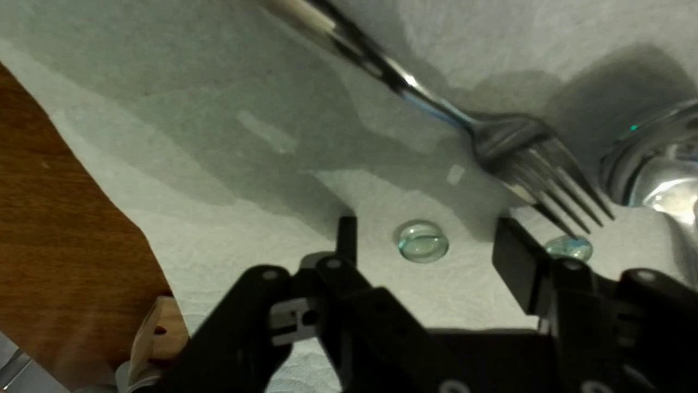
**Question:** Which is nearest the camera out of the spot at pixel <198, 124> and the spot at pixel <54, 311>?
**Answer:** The spot at pixel <198, 124>.

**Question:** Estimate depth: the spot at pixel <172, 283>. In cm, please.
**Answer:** 20.2 cm.

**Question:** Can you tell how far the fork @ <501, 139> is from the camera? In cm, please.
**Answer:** 13.3 cm.

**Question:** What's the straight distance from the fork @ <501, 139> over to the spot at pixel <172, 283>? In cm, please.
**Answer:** 16.9 cm.

